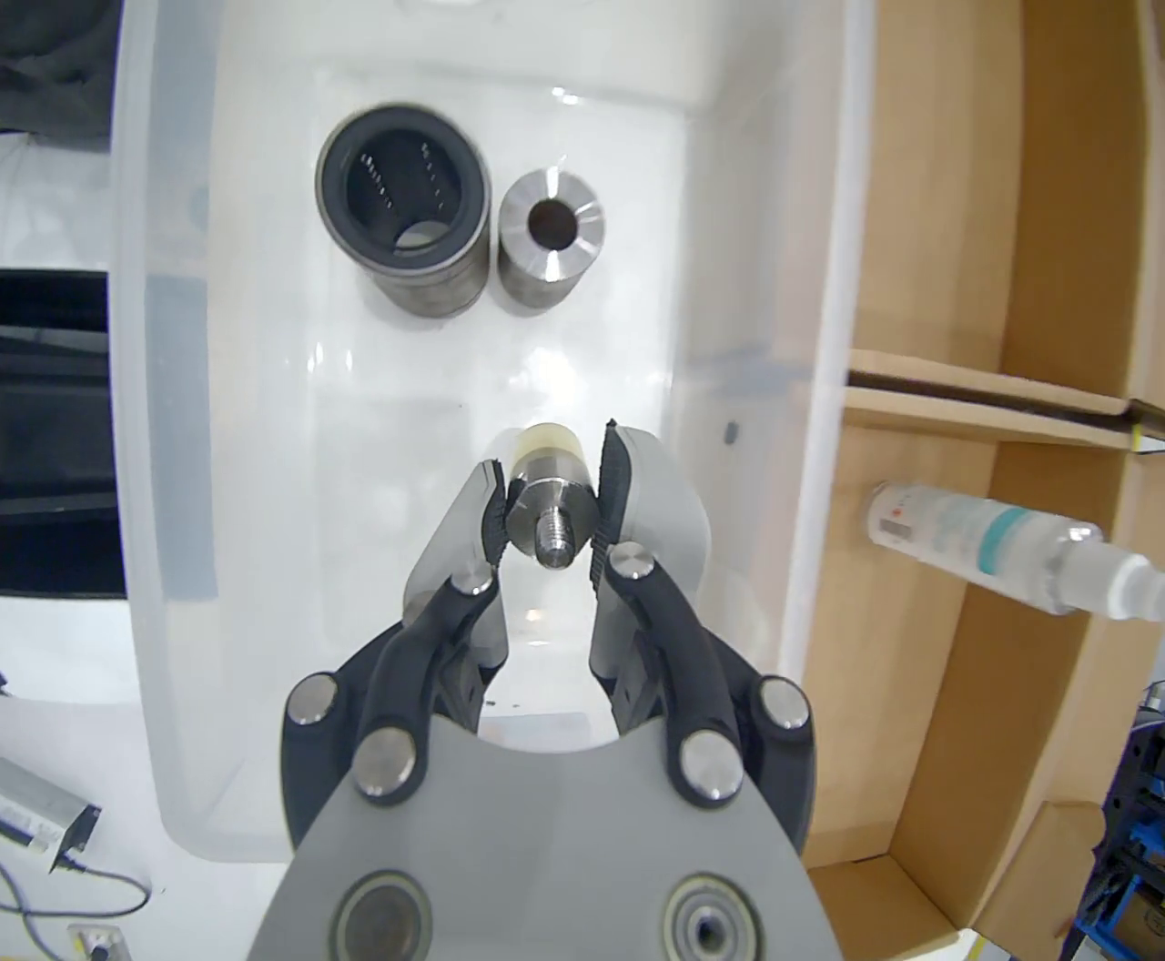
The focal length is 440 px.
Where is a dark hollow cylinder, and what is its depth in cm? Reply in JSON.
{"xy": [401, 228], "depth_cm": 18.7}
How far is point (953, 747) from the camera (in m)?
0.269
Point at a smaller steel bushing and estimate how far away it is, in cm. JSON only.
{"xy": [549, 240], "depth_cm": 16.5}
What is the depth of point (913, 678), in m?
0.275
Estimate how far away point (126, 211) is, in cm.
9.4
